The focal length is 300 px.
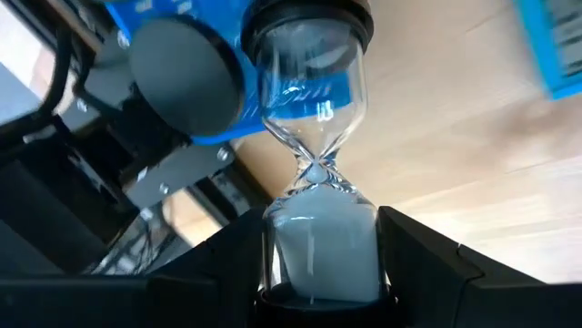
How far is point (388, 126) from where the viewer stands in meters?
0.198

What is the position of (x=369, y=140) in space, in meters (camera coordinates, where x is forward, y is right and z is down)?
(0.210, 0.054, -0.019)

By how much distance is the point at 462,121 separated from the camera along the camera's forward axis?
0.178 meters

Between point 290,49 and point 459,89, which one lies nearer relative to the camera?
point 290,49

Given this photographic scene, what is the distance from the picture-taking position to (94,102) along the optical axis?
0.201 meters

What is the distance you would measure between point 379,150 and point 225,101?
5.40 inches

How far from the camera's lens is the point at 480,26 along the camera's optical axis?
148 millimetres

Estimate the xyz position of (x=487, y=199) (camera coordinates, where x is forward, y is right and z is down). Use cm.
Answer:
(20.3, 13.5, 2.2)

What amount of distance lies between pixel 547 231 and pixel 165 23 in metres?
0.259

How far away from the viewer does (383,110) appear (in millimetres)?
193

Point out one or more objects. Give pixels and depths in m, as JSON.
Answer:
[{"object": "hourglass", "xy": [313, 173], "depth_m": 0.097}]

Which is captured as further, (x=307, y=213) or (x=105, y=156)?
(x=105, y=156)

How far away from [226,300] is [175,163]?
9.08 inches

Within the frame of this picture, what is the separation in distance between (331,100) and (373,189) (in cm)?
15.0

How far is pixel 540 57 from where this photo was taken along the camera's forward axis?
0.444 feet

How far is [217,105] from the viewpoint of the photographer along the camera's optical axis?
10.7 cm

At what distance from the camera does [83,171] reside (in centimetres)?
16.4

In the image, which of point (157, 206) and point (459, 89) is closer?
point (459, 89)
